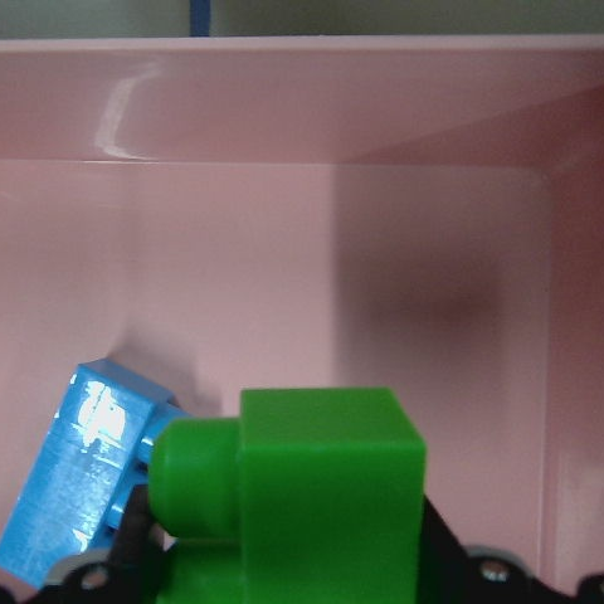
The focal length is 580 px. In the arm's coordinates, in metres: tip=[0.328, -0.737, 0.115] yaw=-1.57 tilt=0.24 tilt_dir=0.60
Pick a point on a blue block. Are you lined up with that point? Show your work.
Blue block: pixel (112, 414)
Going straight down, the gripper lands at: (276, 516)
Gap right in the image ≈ -0.072 m
Gap up in the image ≈ 0.021 m
Image right, in the arm's axes = (cos(yaw), sin(yaw)) = (cos(-1.57), sin(-1.57)) = (0.001, -1.000)
Image up, in the arm's axes = (-sin(yaw), cos(yaw)) = (1.000, 0.001)
Move = gap right · image right + gap up · image up = -0.072 · (0.001, -1.000) + 0.021 · (1.000, 0.001) = (0.021, 0.072) m
New position = tip + move = (0.328, -0.737) + (0.021, 0.072) = (0.349, -0.665) m
Length of the move = √(0.021² + 0.072²) = 0.075 m
Lined up (within 0.02 m)? 0.075 ≥ 0.02, so no
